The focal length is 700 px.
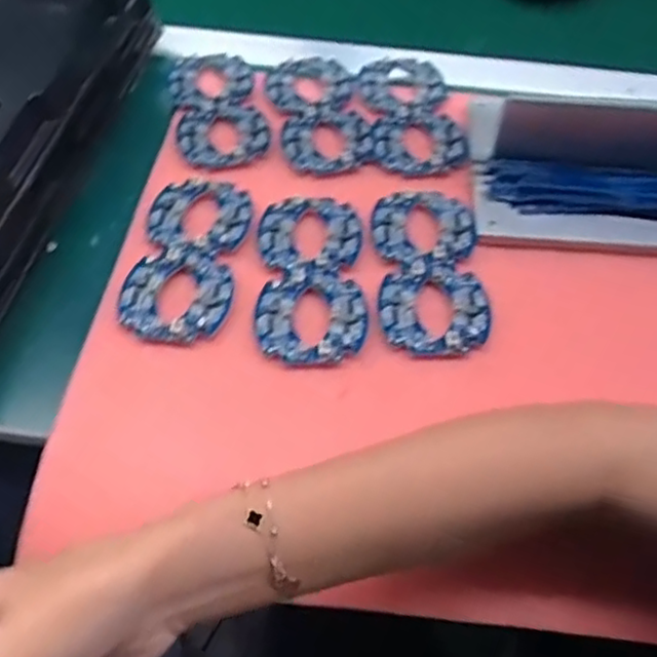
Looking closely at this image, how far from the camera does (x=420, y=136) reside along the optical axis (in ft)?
1.652

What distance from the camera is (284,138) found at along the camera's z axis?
0.505 meters

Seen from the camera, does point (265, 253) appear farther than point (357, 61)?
No

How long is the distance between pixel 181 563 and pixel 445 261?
0.817 feet

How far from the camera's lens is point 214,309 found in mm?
413

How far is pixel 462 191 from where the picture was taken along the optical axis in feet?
1.547

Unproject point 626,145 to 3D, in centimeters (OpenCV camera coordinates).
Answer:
(19.2, -11.8, 45.1)

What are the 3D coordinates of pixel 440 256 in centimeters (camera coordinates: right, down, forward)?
(6.9, -4.5, 43.3)

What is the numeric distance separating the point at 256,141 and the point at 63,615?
34.7 centimetres

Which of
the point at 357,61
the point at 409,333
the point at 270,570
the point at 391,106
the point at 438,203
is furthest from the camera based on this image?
the point at 357,61

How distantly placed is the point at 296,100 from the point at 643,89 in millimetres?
279

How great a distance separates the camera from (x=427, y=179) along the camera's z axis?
0.481 metres

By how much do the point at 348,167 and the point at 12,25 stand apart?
328 millimetres

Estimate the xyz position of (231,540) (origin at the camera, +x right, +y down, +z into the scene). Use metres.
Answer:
(-0.037, 0.081, 0.267)

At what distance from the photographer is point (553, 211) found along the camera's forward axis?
1.463 feet

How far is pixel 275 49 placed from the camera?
58.7 centimetres

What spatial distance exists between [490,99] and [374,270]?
0.184 metres

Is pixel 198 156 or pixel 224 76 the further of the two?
pixel 224 76

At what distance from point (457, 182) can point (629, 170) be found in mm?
110

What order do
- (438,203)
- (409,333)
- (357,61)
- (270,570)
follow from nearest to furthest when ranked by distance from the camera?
1. (270,570)
2. (409,333)
3. (438,203)
4. (357,61)

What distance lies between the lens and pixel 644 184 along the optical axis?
1.491 ft

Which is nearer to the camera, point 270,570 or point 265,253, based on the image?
point 270,570

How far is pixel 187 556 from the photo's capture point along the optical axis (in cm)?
26.0
